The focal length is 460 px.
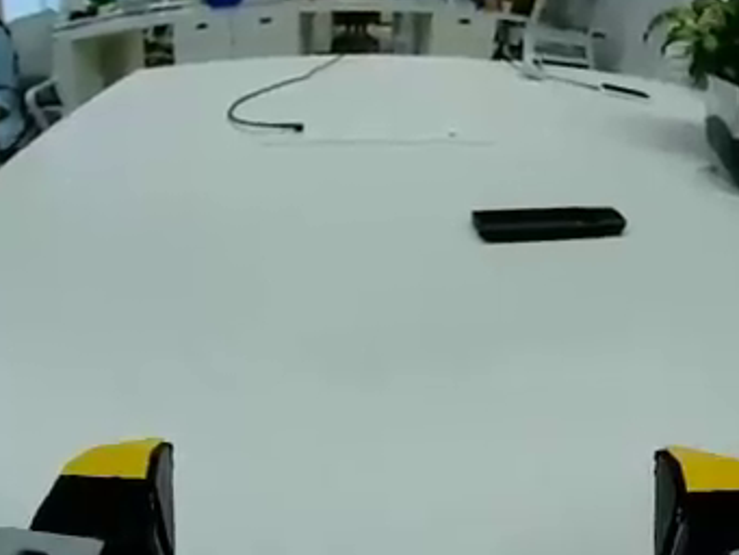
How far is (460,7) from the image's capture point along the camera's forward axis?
2.324 metres

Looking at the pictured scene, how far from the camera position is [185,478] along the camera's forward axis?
0.207 metres

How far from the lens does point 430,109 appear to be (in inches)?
26.39

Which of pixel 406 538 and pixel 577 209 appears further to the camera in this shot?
pixel 577 209

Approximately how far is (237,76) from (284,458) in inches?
32.80

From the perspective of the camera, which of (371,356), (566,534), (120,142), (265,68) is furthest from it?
(265,68)

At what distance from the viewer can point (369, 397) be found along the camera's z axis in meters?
0.256

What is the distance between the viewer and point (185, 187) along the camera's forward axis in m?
0.457

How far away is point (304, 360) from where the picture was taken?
0.909 feet

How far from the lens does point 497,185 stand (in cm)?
46.5

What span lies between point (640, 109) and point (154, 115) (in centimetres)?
90.1

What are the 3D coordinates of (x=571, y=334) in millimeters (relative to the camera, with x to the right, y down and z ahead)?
(136, 42, 292)

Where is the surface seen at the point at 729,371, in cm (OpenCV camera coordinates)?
(25.1, 7.7, 24.9)

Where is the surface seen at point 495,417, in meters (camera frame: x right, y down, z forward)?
(0.068, 0.080, 0.243)

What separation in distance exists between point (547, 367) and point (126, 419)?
256mm

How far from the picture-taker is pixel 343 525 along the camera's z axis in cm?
19.3

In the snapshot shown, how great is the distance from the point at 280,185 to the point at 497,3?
8.445 feet

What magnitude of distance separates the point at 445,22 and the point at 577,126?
208.9 cm

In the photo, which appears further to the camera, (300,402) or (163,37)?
(163,37)

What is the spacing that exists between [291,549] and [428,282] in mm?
214

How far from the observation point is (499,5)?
2334mm

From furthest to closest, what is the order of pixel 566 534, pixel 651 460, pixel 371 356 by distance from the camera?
pixel 371 356 → pixel 651 460 → pixel 566 534

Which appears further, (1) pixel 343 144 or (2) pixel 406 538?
(1) pixel 343 144
